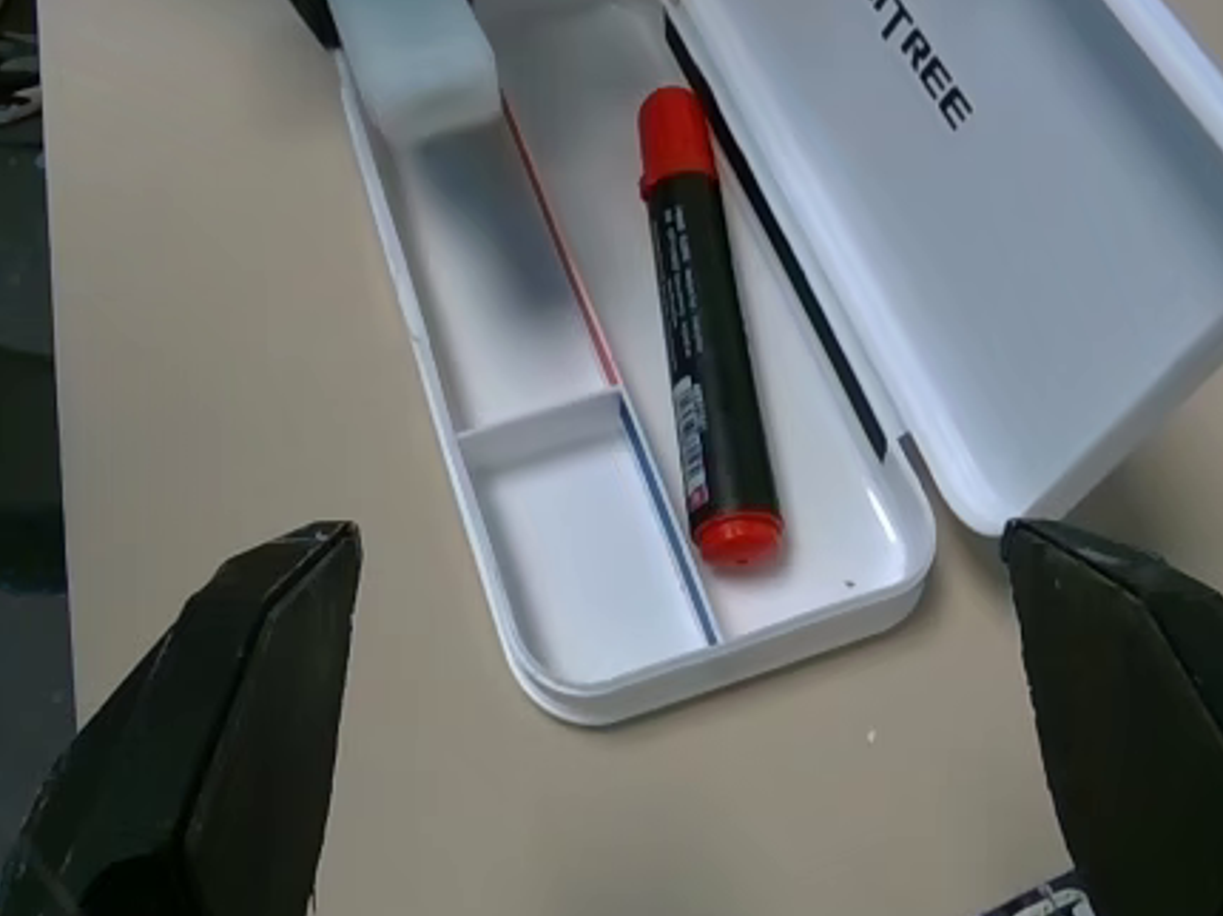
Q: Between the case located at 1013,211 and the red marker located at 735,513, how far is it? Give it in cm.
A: 7.4 centimetres
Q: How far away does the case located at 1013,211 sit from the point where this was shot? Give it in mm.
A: 196 millimetres
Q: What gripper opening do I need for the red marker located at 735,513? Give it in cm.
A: 1.6 centimetres
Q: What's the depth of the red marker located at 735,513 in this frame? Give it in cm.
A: 21.7 centimetres
